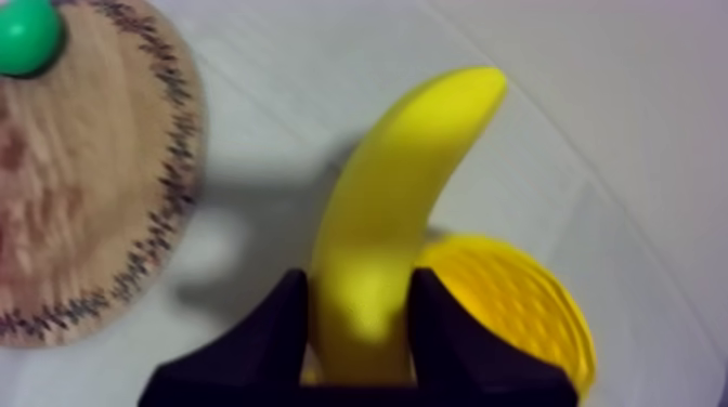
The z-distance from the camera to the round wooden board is 26.1cm.
